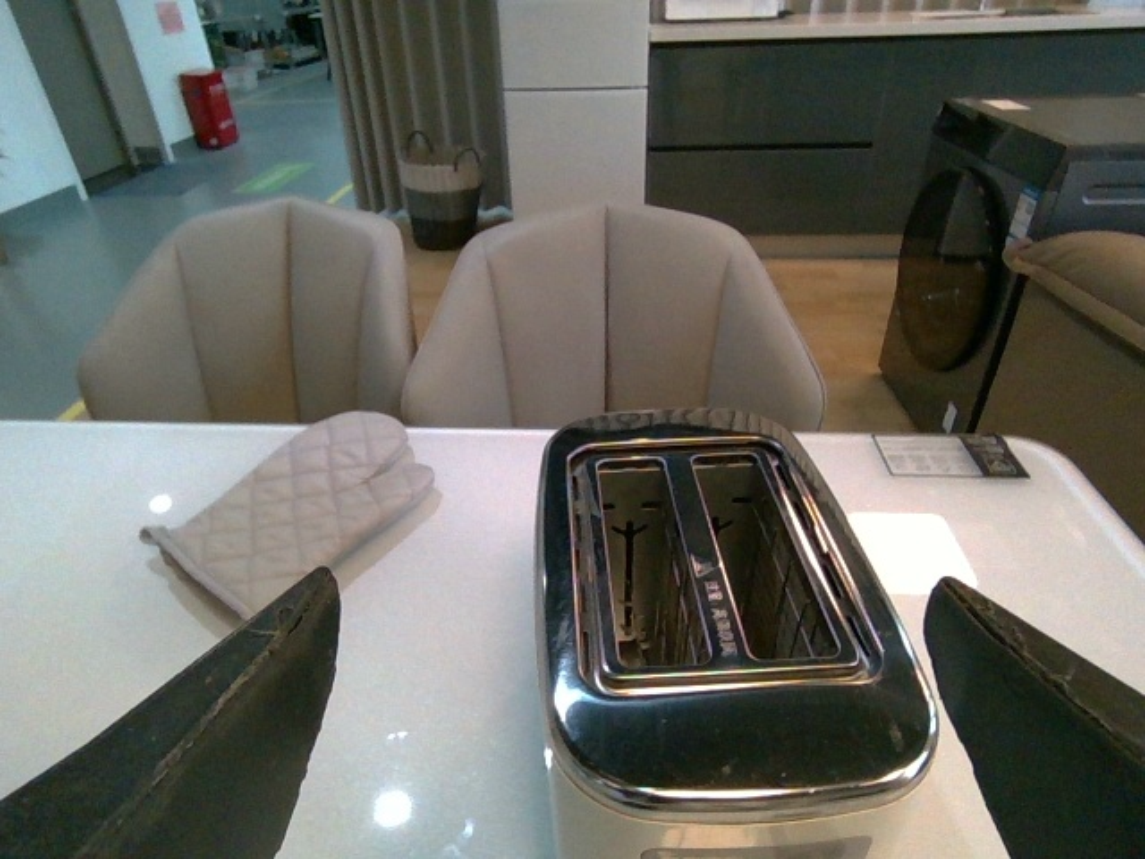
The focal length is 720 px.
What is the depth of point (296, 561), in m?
0.572
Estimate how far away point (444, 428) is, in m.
0.804
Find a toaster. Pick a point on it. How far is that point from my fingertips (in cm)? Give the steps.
Where the fingertips would meet: at (628, 597), depth ≈ 10.0 cm
Toaster: at (725, 707), depth ≈ 26.8 cm
Ahead = object depth − fingertip depth = 26.8 − 10.0 = 16.8 cm
Right of the fingertips ≈ 5.0 cm
Down from the fingertips ≈ 7.9 cm
Distance = √(ahead² + right² + down²) = √(16.8² + 5.0² + 7.9²) = 19.2 cm
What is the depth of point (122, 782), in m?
0.062
